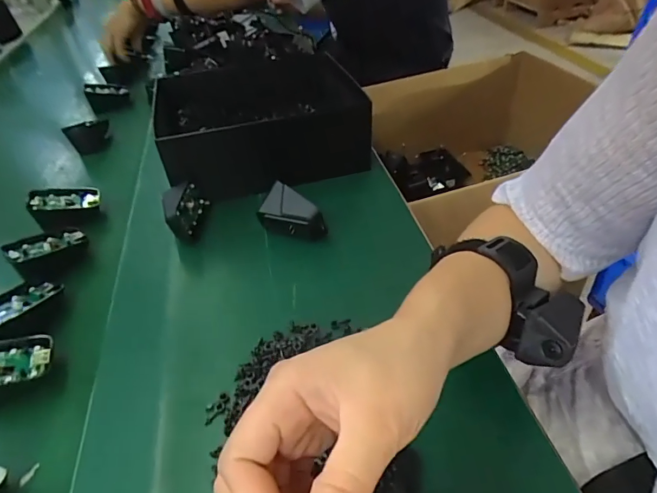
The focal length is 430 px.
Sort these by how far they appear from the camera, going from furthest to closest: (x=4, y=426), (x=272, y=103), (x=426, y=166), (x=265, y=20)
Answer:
1. (x=426, y=166)
2. (x=265, y=20)
3. (x=272, y=103)
4. (x=4, y=426)

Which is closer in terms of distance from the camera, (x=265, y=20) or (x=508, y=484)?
(x=508, y=484)

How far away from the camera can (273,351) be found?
32.8 cm

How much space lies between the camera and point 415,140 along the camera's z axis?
98.4 centimetres

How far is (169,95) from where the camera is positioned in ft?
1.75

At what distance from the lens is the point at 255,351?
33.4 cm

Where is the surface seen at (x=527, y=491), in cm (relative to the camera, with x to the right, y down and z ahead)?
(12.5, 15.4, 27.2)

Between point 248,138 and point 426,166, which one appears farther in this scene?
point 426,166

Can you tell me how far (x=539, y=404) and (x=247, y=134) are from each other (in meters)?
0.36

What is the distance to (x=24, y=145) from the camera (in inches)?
43.58

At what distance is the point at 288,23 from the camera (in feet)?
3.35

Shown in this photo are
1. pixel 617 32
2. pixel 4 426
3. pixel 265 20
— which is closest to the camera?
pixel 4 426

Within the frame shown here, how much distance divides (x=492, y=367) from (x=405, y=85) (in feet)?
2.42

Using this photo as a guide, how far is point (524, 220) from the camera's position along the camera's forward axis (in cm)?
30.9

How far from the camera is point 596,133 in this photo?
0.812 feet

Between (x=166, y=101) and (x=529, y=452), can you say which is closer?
(x=529, y=452)

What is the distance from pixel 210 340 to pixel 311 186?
20.7 cm

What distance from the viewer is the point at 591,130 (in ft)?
0.83

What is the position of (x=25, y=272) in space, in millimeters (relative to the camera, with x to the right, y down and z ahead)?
(-275, 24, 393)

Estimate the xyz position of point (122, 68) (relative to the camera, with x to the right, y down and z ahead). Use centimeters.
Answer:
(-36.5, -31.5, 76.8)

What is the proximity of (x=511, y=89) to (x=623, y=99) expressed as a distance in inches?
31.85

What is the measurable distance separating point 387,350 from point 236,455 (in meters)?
0.07

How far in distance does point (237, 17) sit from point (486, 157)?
0.63 metres
